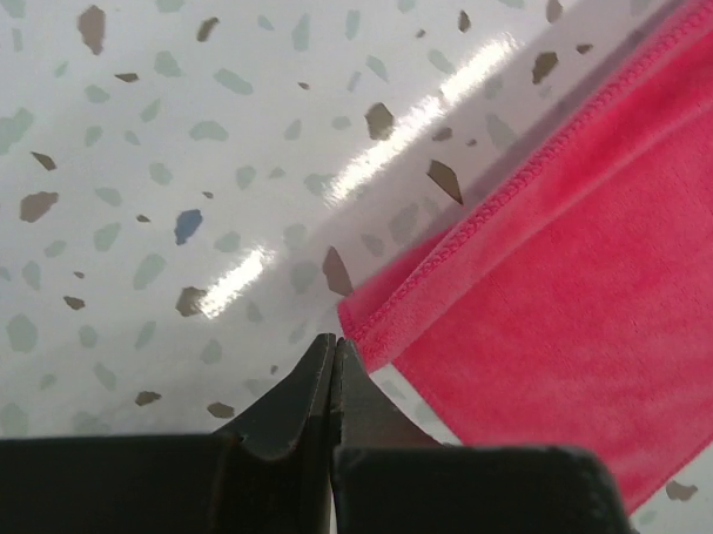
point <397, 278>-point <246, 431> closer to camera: point <246, 431>
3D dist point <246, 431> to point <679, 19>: 0.273m
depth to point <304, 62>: 0.228m
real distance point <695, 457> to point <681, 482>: 0.017m
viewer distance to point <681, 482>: 0.259m
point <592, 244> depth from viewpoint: 0.239m
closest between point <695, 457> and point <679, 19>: point <679, 19>
